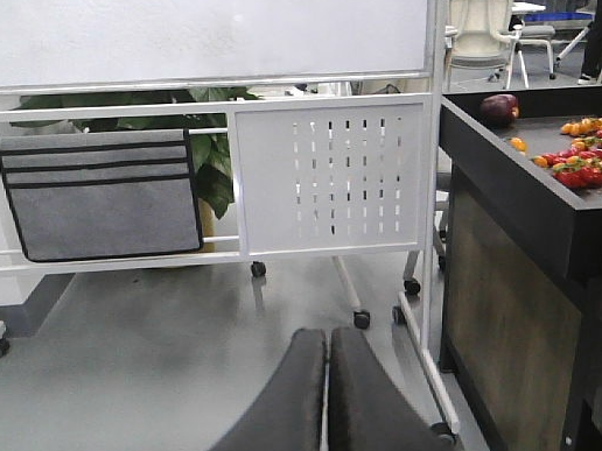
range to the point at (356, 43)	1242 millimetres
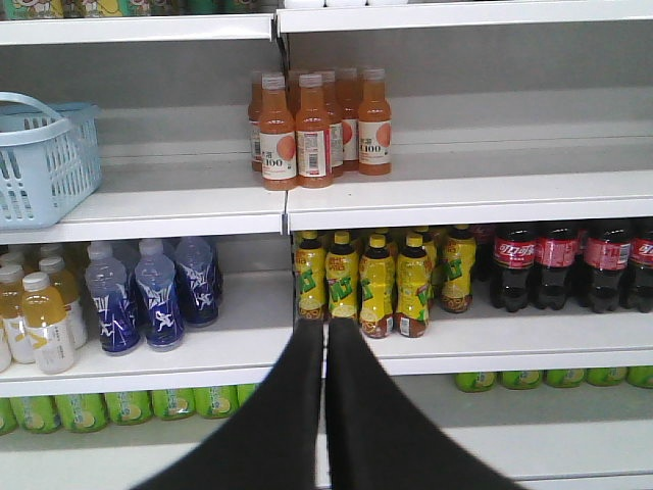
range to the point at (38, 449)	1093 millimetres
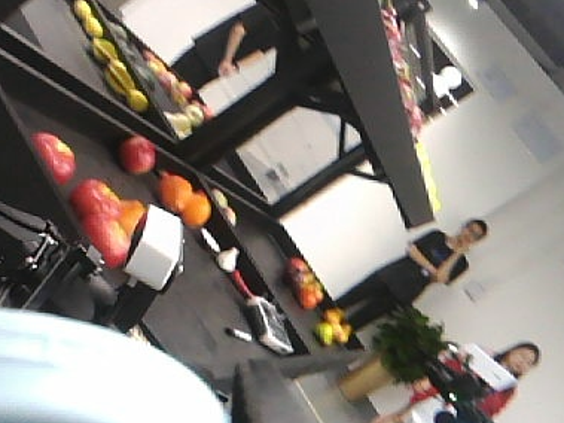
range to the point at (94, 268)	422 millimetres
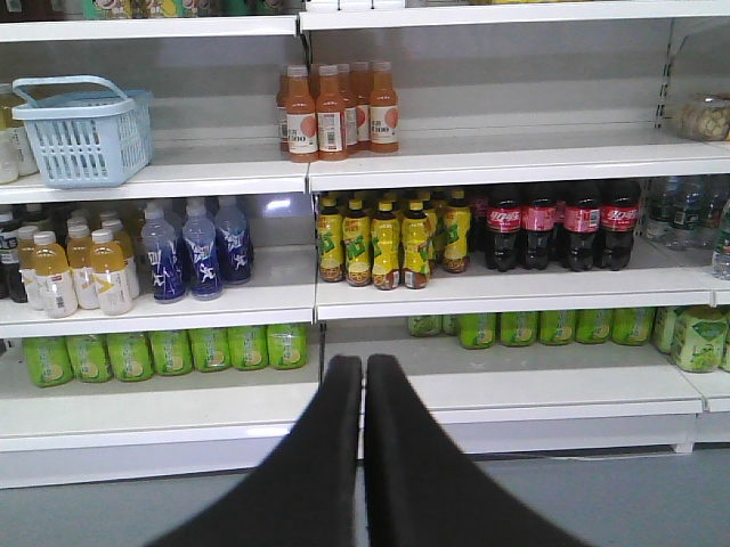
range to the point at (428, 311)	1097 millimetres
